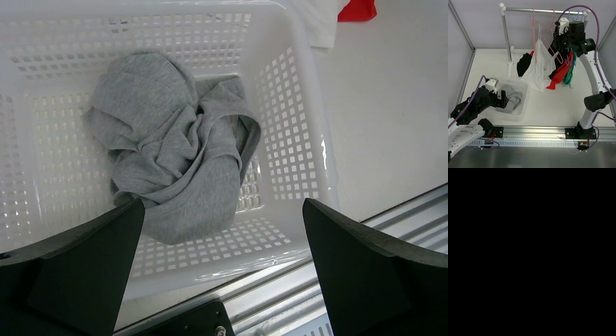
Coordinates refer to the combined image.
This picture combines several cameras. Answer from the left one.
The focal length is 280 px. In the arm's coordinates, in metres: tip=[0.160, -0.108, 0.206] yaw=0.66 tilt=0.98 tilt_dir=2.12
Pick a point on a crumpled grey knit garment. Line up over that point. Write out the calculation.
Crumpled grey knit garment: pixel (175, 161)
Spot straight below the gripper: (203, 200)
Error right in the picture ≈ -0.029 m
Error up in the picture ≈ 0.036 m
Picture right, in the arm's axes = (cos(yaw), sin(yaw)) = (cos(0.66), sin(0.66)) = (0.790, 0.613)
Picture up, in the arm's axes = (-sin(yaw), cos(yaw)) = (-0.613, 0.790)
Move = error right × picture right + error up × picture up = -0.029 × (0.790, 0.613) + 0.036 × (-0.613, 0.790) = (-0.045, 0.011) m
New position = tip + move = (0.160, -0.108) + (-0.045, 0.011) = (0.115, -0.097) m
Length of the move = √((-0.045)² + 0.011²) = 0.046 m
Lined up before the move (within 0.02 m)? 0.046 ≥ 0.02, so no
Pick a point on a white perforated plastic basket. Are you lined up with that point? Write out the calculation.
White perforated plastic basket: pixel (308, 105)
Spot straight below the gripper: (203, 200)
Error right in the picture ≈ 0.103 m
Error up in the picture ≈ 0.096 m
Picture right, in the arm's axes = (cos(yaw), sin(yaw)) = (cos(0.66), sin(0.66)) = (0.790, 0.613)
Picture up, in the arm's axes = (-sin(yaw), cos(yaw)) = (-0.613, 0.790)
Move = error right × picture right + error up × picture up = 0.103 × (0.790, 0.613) + 0.096 × (-0.613, 0.790) = (0.023, 0.139) m
New position = tip + move = (0.160, -0.108) + (0.023, 0.139) = (0.183, 0.031) m
Length of the move = √(0.023² + 0.139²) = 0.141 m
Lined up (within 0.02 m)? 0.141 ≥ 0.02, so no
